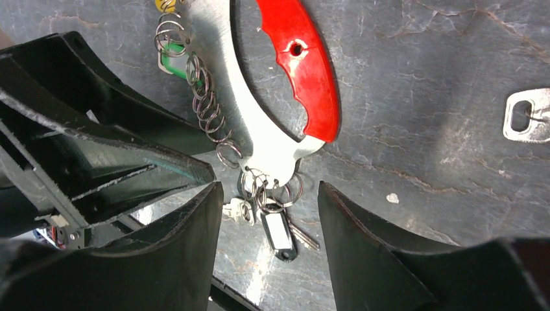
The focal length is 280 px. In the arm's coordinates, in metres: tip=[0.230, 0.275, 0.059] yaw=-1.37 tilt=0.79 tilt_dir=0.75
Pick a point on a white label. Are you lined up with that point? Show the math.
White label: pixel (280, 234)
Spot straight below the gripper: (304, 167)
Offset right in the image ≈ -0.018 m
Offset up in the image ≈ -0.055 m
Image right, in the arm's axes = (cos(yaw), sin(yaw)) = (cos(-1.37), sin(-1.37)) = (0.199, -0.980)
Image up, in the arm's axes = (-sin(yaw), cos(yaw)) = (0.980, 0.199)
Move = offset right · image right + offset up · image up = -0.018 · (0.199, -0.980) + (-0.055) · (0.980, 0.199) = (-0.057, 0.007) m
Goal = tip + move = (0.230, 0.275) + (-0.057, 0.007) = (0.173, 0.282) m
Distance to move = √((-0.057)² + 0.007²) = 0.057 m
Lined up (within 0.02 m)? 0.057 ≥ 0.02, so no
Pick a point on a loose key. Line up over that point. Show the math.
Loose key: pixel (526, 116)
Spot straight below the gripper: (304, 167)
Offset right in the image ≈ 0.112 m
Offset up in the image ≈ 0.038 m
Image right, in the arm's axes = (cos(yaw), sin(yaw)) = (cos(-1.37), sin(-1.37)) = (0.199, -0.980)
Image up, in the arm's axes = (-sin(yaw), cos(yaw)) = (0.980, 0.199)
Move = offset right · image right + offset up · image up = 0.112 · (0.199, -0.980) + 0.038 · (0.980, 0.199) = (0.060, -0.102) m
Goal = tip + move = (0.230, 0.275) + (0.060, -0.102) = (0.290, 0.173) m
Distance to move = √(0.060² + (-0.102)²) = 0.118 m
Lined up to begin with (within 0.02 m)? 0.118 ≥ 0.02, so no
